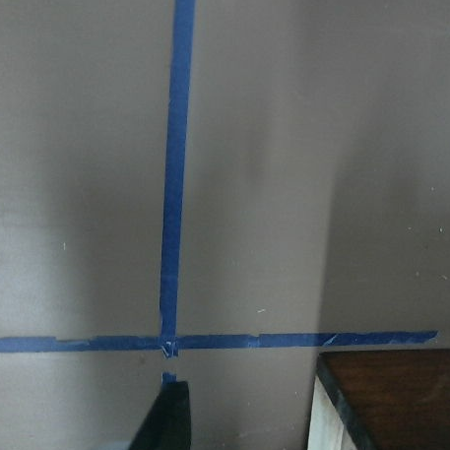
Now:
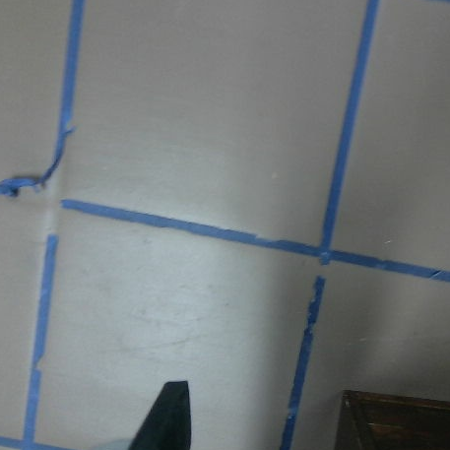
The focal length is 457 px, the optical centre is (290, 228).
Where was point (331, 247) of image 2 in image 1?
[177, 333]
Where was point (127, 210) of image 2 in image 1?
out of view
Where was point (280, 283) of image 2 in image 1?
[109, 393]
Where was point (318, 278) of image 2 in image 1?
[166, 376]
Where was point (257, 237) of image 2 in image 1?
[57, 340]
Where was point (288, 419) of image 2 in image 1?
out of view
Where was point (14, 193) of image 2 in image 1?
out of view
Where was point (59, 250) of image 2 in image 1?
out of view
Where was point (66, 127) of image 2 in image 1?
out of view
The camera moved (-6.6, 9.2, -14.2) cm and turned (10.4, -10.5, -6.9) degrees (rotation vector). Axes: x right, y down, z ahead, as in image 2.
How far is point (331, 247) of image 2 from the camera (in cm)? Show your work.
In image 1: (177, 333)
Lens distortion: small
With the camera's turn undone = (177, 333) rotated by (-10.4, 10.5, 6.9) degrees = (242, 410)
Parallax in y = 410 - 247 = 163 px
Pixels from centre = 410 - 228 = 182 px
Depth = (focal length * move down - pixels from centre * move ahead) / parallax = (457 * 9.2 - 182 * (-14.2)) / 163 = (4204.4 - (-2584.4)) / 163 = 6788.8 / 163 = 41.6 cm
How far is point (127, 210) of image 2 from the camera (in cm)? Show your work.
In image 1: out of view, so can't triangulate
Depth by eye ≈ 40.9 cm
